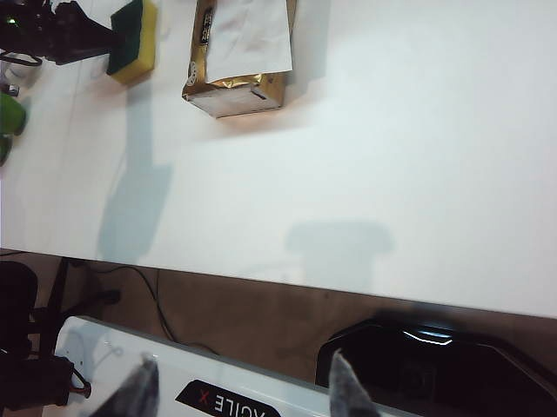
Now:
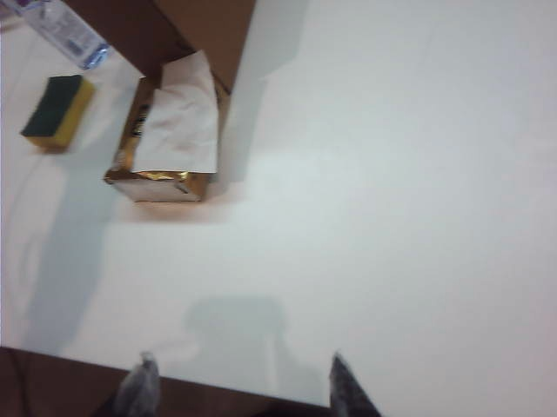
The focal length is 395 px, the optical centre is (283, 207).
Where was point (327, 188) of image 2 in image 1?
[424, 65]
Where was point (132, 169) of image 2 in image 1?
[207, 80]
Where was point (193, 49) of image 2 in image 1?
out of view
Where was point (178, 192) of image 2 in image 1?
[256, 99]
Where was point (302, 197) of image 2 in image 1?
[394, 82]
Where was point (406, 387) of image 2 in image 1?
[536, 282]
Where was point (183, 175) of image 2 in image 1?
[258, 78]
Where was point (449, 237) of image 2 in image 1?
out of view
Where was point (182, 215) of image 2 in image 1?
[263, 124]
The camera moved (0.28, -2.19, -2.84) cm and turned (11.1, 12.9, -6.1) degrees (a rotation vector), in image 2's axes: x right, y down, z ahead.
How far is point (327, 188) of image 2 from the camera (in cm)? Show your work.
In image 1: (424, 65)
Lens distortion: small
With the camera's turn undone = (424, 65) rotated by (-11.1, -12.9, 6.1) degrees = (335, 162)
Shift in y = 162 - 188 = -26 px
Pixels from centre = 162 - 207 = -45 px
Depth = (focal length × move down - pixels from centre × move ahead) / shift = (395 × (-2.19) - (-45) × (-2.84)) / (-26) = (-865.05 - 127.8) / (-26) = -992.85 / (-26) = 38.2 cm
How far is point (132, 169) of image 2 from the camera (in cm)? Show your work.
In image 1: (207, 80)
Lens distortion: small
With the camera's turn undone = (207, 80) rotated by (-11.1, -12.9, 6.1) degrees = (125, 143)
Shift in y = 143 - 169 = -26 px
Pixels from centre = 143 - 207 = -64 px
Depth = (focal length × move down - pixels from centre × move ahead) / shift = (395 × (-2.19) - (-64) × (-2.84)) / (-26) = (-865.05 - 181.76) / (-26) = -1046.81 / (-26) = 40.3 cm
